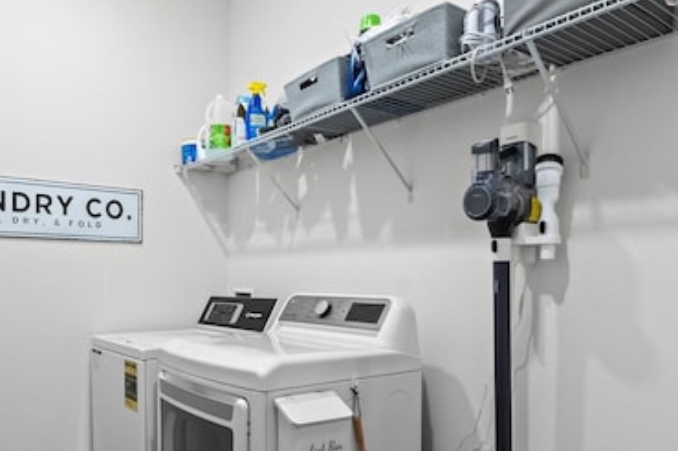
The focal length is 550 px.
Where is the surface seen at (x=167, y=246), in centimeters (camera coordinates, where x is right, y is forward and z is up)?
(-92, 285, -11)

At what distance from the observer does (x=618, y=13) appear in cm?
143

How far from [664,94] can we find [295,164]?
1493 mm

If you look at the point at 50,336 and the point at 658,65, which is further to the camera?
the point at 50,336

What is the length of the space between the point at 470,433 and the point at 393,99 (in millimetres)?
1144

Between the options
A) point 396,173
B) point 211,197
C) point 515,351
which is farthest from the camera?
point 211,197

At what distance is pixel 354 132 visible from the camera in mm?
2349

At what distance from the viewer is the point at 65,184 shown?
250cm

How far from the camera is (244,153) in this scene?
2708mm

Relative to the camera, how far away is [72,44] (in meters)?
2.61

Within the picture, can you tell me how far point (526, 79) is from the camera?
71.9 inches

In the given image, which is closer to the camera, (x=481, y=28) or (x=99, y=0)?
(x=481, y=28)

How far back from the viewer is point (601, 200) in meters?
1.64

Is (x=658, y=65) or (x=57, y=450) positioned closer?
(x=658, y=65)

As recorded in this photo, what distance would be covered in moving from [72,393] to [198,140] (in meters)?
1.39

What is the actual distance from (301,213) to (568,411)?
140 centimetres

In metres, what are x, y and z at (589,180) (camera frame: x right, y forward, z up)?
(0.67, 1.67, 0.11)

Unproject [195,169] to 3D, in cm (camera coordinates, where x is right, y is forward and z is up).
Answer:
(-80, 298, 30)

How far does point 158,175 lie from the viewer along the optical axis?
285 cm

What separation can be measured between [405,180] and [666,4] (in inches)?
36.9

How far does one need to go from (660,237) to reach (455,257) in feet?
1.97

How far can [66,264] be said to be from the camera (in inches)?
97.5

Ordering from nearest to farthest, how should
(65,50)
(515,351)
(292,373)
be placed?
(292,373), (515,351), (65,50)
